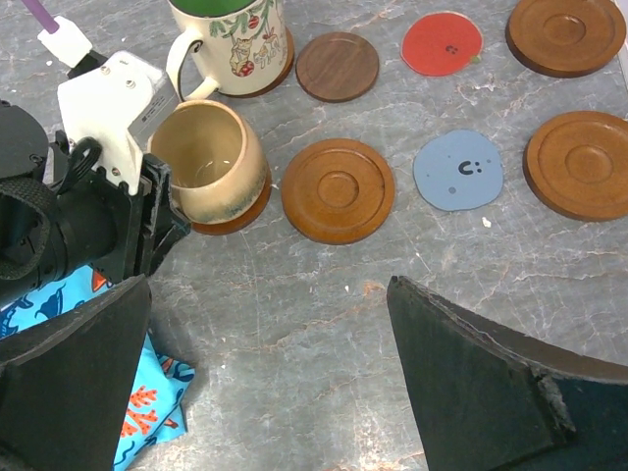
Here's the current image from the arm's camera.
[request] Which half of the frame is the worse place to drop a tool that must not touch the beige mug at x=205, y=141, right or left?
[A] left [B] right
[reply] A
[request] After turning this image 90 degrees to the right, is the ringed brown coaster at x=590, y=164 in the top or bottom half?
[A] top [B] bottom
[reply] B
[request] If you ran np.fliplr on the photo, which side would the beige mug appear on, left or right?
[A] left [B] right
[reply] B
